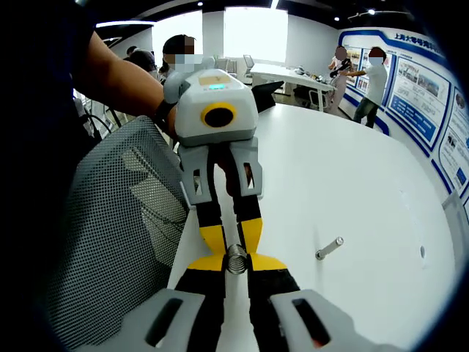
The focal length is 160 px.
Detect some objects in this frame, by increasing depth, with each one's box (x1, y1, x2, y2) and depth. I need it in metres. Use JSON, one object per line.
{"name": "silver metal bolt", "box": [315, 237, 344, 260], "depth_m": 0.185}
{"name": "white table", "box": [250, 64, 335, 111], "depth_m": 1.585}
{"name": "gray mesh chair", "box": [243, 54, 254, 78], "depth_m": 2.555}
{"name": "gray mesh chair", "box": [215, 58, 229, 71], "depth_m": 2.852}
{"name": "gray mesh chair", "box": [226, 59, 237, 78], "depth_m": 3.271}

